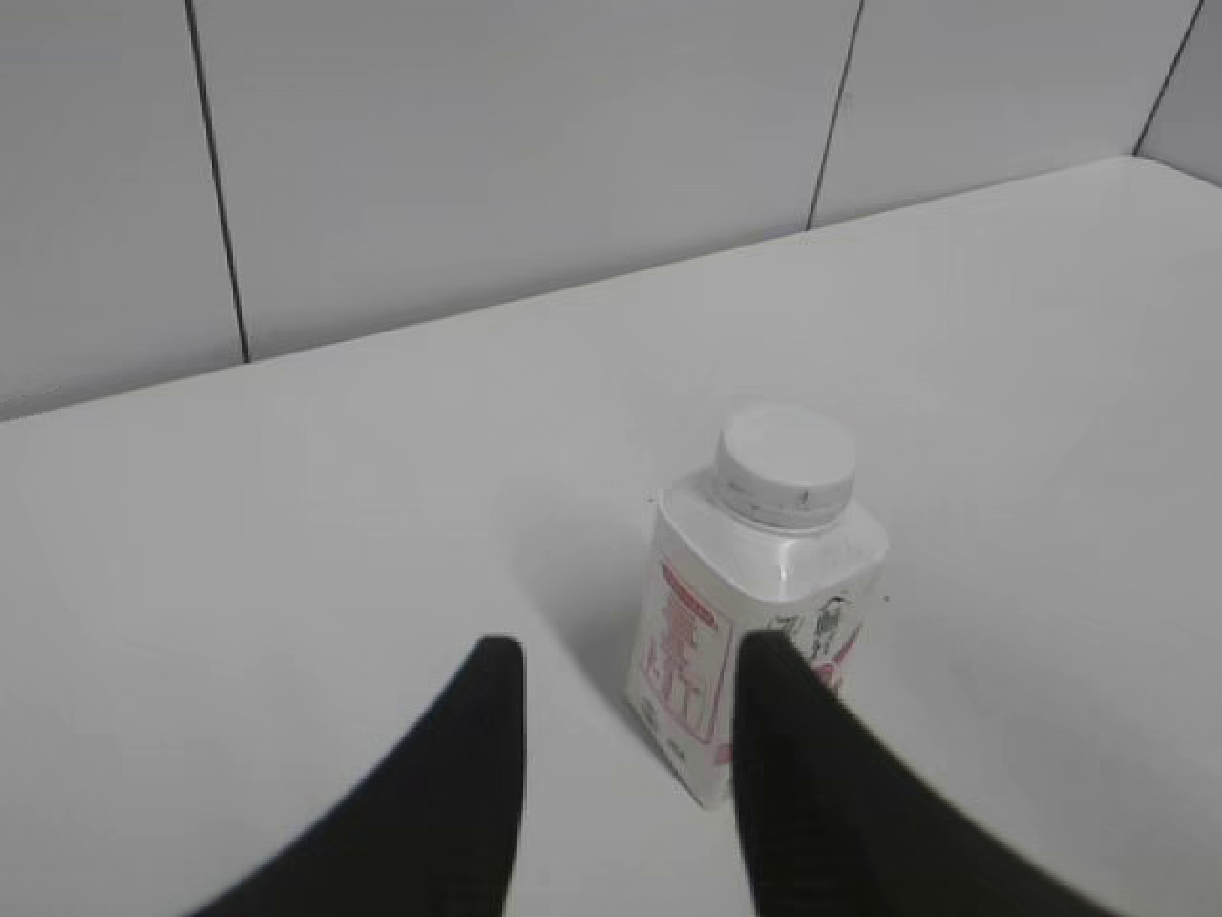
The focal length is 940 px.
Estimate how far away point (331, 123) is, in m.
0.46
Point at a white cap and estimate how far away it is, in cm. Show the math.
Pixel: (787, 459)
Opposite edges: (715, 467), (854, 467)
Apparent size = 854 - 715 = 139 px
Physical size ≈ 3.8 cm
Distance = focal length × physical size / apparent size = 940 × 3.8 / 139 = 25.7 cm
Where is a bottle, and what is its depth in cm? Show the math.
Pixel: (766, 543)
Opposite edges: (646, 588), (859, 624)
Apparent size = √((859 - 646)² + (624 - 588)²) = 216 px
Physical size ≈ 6.5 cm
Distance = focal length × physical size / apparent size = 940 × 6.5 / 216 = 28.3 cm
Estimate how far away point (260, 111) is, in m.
0.44
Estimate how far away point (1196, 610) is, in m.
0.40
